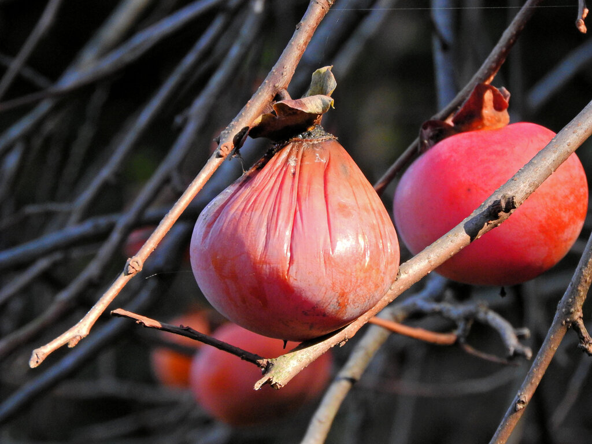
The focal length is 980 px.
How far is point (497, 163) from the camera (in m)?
0.369
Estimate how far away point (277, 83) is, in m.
0.312
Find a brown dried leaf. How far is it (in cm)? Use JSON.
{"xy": [470, 115], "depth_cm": 39.9}
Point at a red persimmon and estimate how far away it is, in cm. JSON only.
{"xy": [296, 243], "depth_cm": 30.2}
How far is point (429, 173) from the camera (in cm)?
37.9
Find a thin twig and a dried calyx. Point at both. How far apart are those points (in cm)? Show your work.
Thin twig: at (192, 336), depth ≈ 30.0 cm
Dried calyx: at (298, 111), depth ≈ 31.7 cm
Gap in the image plane ≈ 7.8 cm
Depth gap = 31.7 − 30.0 = 1.7 cm
Total distance = √(gap in the image plane² + depth gap²) = √(7.8² + 1.7²) = 8.0 cm
